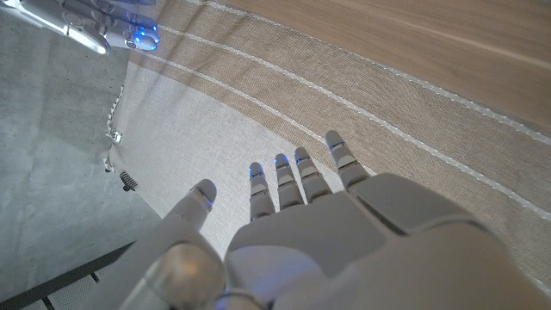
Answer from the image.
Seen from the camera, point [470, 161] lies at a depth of 41.3 centimeters.
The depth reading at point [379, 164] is 48.6 centimeters.
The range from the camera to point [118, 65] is 84.1 centimeters.
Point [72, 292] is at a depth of 105.7 centimeters.
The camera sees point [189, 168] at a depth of 75.5 centimeters.
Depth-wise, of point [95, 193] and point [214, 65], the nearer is point [214, 65].
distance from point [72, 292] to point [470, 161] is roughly 178.5 centimeters
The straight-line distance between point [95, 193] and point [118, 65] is 64.0 centimeters.
